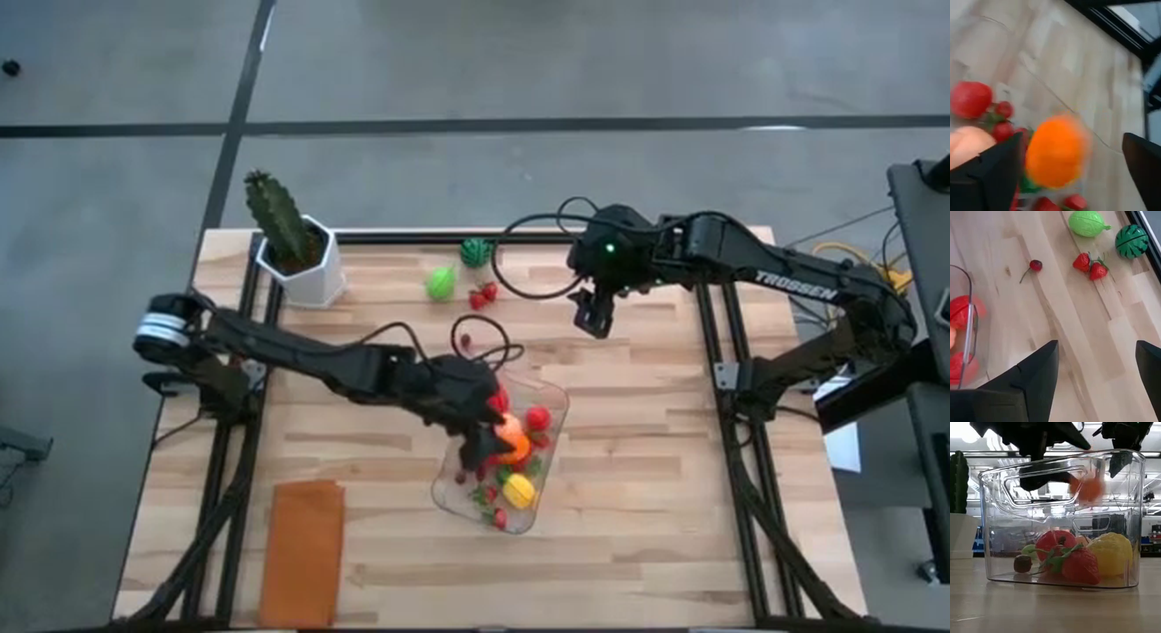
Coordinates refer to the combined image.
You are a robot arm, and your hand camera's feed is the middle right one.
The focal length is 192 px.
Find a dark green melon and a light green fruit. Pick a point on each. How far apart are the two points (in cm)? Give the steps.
Dark green melon: pixel (1130, 241), depth ≈ 34.4 cm
Light green fruit: pixel (1088, 222), depth ≈ 35.3 cm
Difference in the image plane ≈ 8.6 cm
Depth difference = 35.3 − 34.4 = 0.9 cm
Total distance = √(difference in the image plane² + depth difference²) = √(8.6² + 0.9²) = 8.6 cm
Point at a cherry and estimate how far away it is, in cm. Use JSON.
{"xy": [1034, 266], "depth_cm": 34.5}
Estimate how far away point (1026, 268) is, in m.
0.360
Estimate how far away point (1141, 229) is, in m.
0.349
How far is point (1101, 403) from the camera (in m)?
0.321
